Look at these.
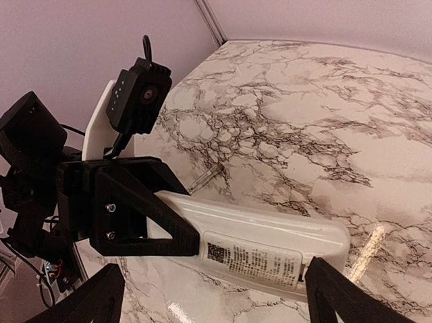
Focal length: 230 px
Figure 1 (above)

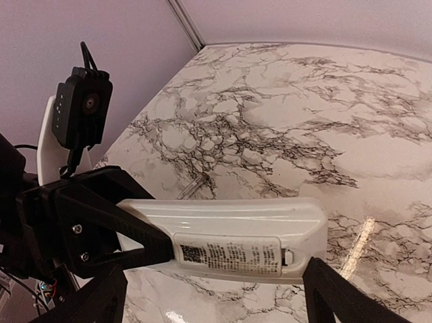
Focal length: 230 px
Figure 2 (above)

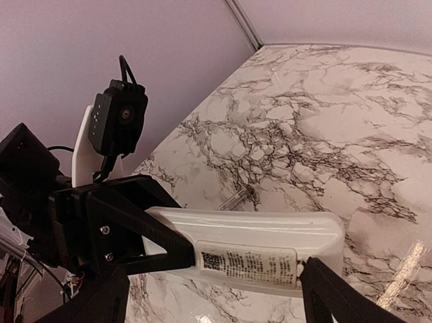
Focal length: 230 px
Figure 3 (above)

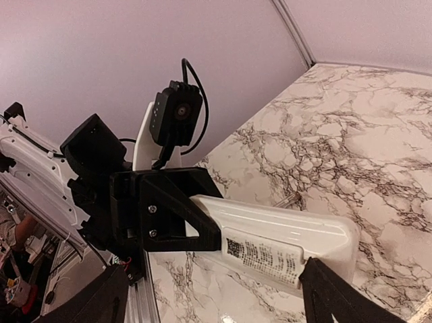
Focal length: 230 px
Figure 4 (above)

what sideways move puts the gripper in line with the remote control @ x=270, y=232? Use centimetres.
right by 2.9 cm
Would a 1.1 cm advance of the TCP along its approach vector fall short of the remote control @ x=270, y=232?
yes
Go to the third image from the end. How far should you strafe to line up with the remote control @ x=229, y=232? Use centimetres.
right by 0.7 cm
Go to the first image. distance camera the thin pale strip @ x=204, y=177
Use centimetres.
approximately 37.6 cm
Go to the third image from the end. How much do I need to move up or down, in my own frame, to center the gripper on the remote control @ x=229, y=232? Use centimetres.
up by 0.9 cm
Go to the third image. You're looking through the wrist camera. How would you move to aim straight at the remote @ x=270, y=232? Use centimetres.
right by 2.6 cm / up by 0.9 cm
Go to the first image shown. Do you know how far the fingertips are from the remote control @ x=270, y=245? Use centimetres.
approximately 3.1 cm
